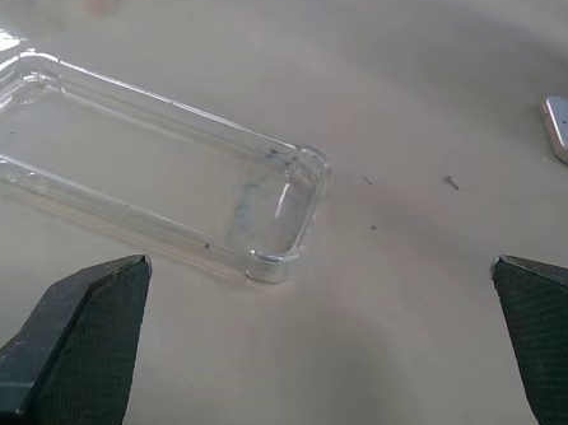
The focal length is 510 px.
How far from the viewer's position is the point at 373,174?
0.185 metres

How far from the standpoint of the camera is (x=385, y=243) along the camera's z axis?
159 millimetres

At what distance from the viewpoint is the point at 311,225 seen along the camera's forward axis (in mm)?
157

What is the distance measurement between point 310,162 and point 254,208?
32 millimetres

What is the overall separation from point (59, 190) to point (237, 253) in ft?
0.168

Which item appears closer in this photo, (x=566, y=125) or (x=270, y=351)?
(x=270, y=351)

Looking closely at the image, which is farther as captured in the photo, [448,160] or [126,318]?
[448,160]

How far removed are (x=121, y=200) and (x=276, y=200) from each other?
4.8 centimetres

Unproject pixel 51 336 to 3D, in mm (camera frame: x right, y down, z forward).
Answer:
(-30, 16, 63)

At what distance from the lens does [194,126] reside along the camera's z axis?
0.178 meters

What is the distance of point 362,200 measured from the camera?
0.171m

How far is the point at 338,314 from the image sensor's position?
0.134 metres

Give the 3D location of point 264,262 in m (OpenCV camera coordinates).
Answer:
(-0.005, 0.014, 0.137)

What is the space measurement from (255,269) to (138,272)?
0.160 ft

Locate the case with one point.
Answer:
(129, 163)

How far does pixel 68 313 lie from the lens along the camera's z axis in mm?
67

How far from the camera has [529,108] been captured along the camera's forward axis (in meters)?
0.263

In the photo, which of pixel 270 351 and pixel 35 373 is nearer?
pixel 35 373
